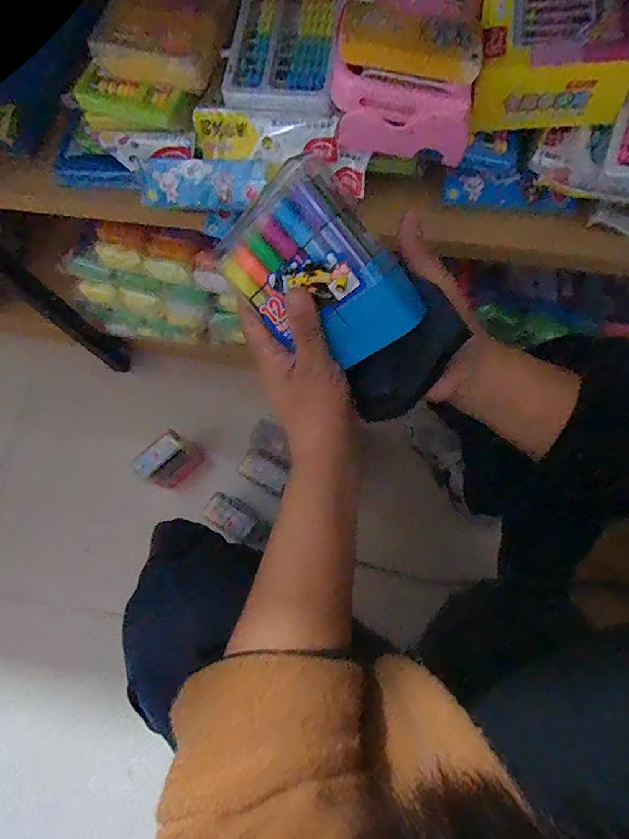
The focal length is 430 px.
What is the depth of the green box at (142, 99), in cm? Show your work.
Endpoints: (72, 89), (192, 128)
Real span ~ 11.6 cm
Span in the image = sqrt((192 - 72)**2 + (128 - 89)**2) = 126 px
Depth = focal length * real span / span in the image = 430 * 11.6 / 126 = 39.6 cm
